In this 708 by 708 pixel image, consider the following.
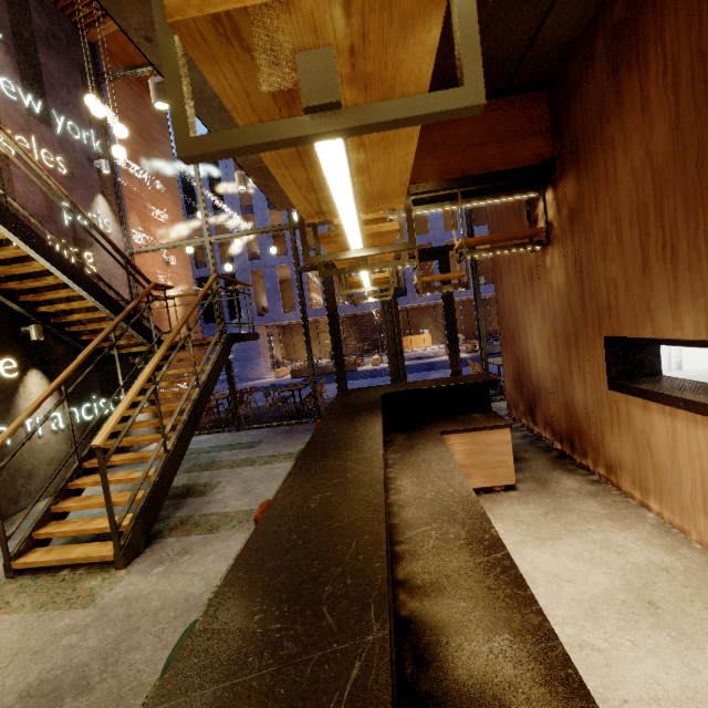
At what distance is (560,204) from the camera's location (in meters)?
4.19

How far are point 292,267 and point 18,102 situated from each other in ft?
62.9

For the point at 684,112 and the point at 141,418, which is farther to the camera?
the point at 141,418

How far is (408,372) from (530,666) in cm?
1659

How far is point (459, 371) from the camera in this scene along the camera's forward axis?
26.6ft

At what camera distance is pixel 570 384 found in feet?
14.7

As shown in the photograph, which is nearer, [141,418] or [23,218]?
[23,218]

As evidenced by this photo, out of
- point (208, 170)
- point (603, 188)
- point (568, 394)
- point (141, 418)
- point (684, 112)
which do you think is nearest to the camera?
point (684, 112)

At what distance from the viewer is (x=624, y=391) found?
134 inches

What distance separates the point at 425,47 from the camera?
2.18 ft

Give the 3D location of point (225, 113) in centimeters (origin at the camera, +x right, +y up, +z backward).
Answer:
(-142, 266, -391)

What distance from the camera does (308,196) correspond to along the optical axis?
1302 millimetres

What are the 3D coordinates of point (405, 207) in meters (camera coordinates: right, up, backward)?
(0.22, 0.63, -1.53)

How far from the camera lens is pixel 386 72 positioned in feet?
2.36

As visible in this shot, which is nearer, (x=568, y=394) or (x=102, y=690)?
(x=102, y=690)

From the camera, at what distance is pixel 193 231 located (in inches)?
1092

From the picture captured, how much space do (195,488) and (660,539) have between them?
18.1 feet

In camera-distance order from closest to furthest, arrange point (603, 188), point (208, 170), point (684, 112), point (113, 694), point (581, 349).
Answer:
point (113, 694)
point (684, 112)
point (603, 188)
point (581, 349)
point (208, 170)

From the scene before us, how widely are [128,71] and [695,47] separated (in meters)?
10.4

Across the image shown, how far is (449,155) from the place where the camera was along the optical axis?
4289 mm

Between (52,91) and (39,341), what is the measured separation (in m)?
5.02

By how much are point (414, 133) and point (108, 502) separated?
414 centimetres

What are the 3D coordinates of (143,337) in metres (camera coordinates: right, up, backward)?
(-3.87, 0.29, -6.50)
